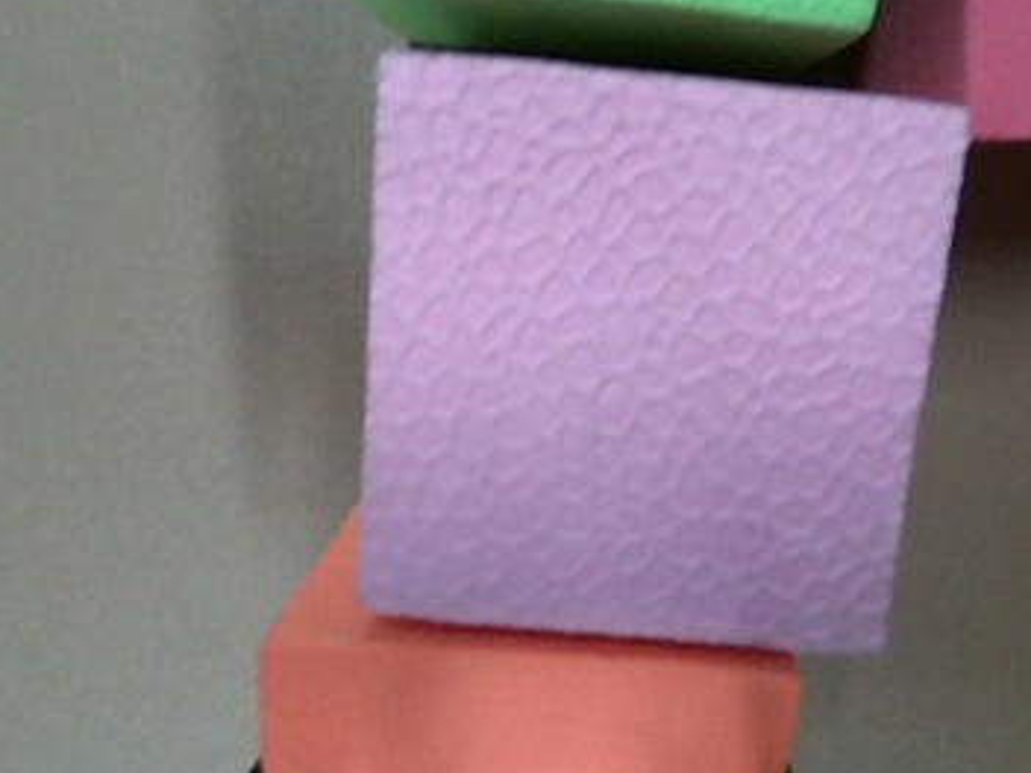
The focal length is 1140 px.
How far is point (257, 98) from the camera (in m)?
0.17
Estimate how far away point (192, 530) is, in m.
0.19
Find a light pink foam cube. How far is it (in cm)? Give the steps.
Location: (656, 286)
Edge pixels: (630, 636), (675, 76)
Size in pixels = √((675 - 630)² + (636 - 76)²) = 562 px
Physical size ≈ 5.9 cm
Depth = focal length · physical size / size in pixels = 1140 · 5.9 / 562 = 12.0 cm
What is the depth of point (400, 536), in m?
0.12
